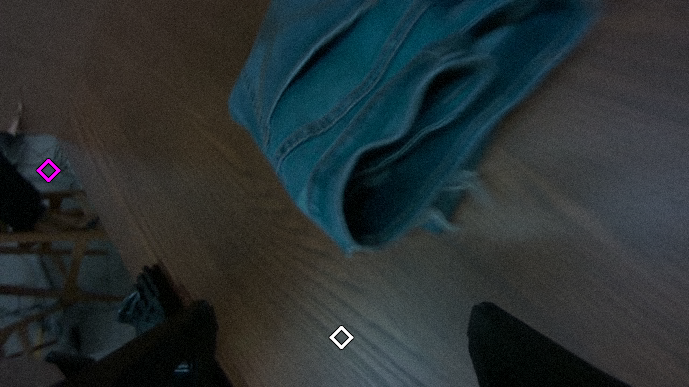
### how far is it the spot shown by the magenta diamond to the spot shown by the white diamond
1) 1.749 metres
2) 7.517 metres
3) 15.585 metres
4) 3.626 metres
4

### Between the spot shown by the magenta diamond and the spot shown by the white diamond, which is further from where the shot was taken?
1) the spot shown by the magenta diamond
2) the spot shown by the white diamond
1

